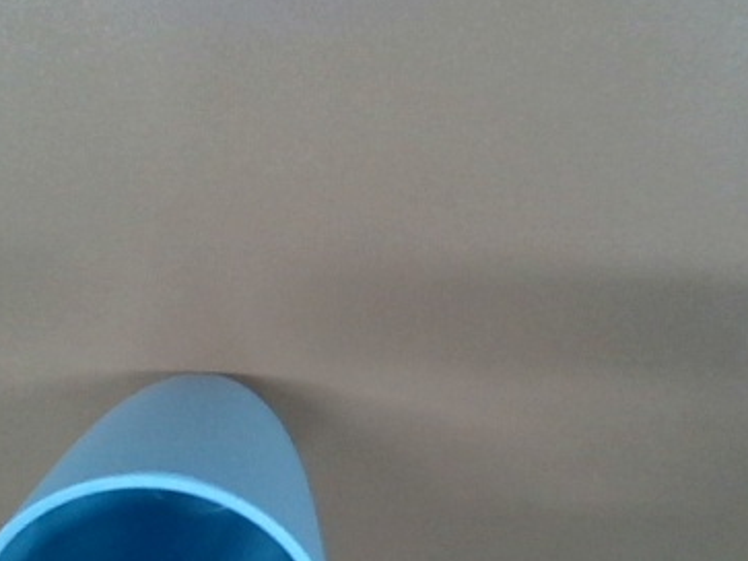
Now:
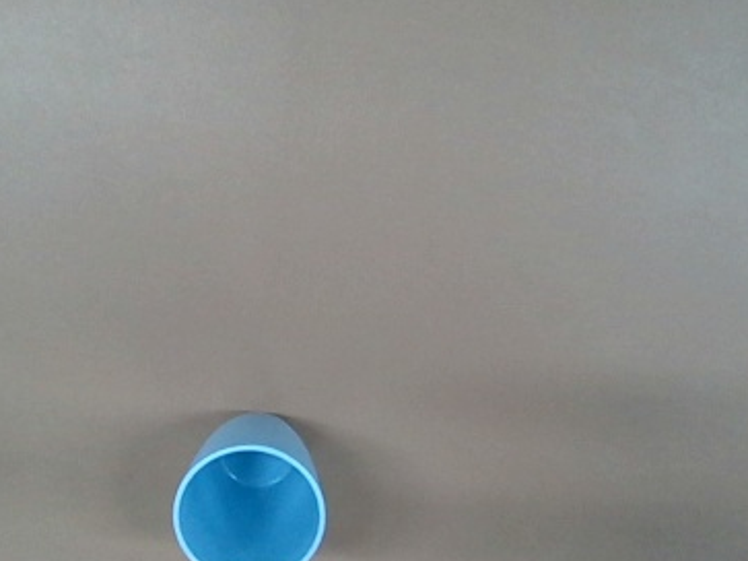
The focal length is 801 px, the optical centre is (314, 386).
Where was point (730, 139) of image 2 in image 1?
out of view
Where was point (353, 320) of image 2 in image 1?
[375, 178]
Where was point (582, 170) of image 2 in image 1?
out of view
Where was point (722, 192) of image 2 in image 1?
out of view
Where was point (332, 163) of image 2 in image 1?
out of view
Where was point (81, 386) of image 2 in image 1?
out of view
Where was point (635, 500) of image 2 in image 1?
out of view
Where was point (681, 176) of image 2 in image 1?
out of view
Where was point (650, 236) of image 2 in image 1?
out of view
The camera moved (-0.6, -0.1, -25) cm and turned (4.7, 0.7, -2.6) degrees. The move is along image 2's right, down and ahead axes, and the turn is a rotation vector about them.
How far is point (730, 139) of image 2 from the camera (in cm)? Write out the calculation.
In image 1: out of view, so can't triangulate
Depth by eye ≈ 46.1 cm
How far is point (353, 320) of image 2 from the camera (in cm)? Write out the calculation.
In image 1: (375, 178)
Lens distortion: small
Without the rotation = (375, 178) rotated by (-4.7, -0.7, 2.6) degrees = (372, 250)
Disparity in y = 250 - 320 = -70 px
Pixels from centre = 250 - 386 = -136 px
Depth = (focal length × move down - pixels from centre × move ahead) / disparity = (801 × (-0.1) - (-136) × (-25)) / (-70) = (-80.1 - 3400) / (-70) = -3480.1 / (-70) = 49.7 cm
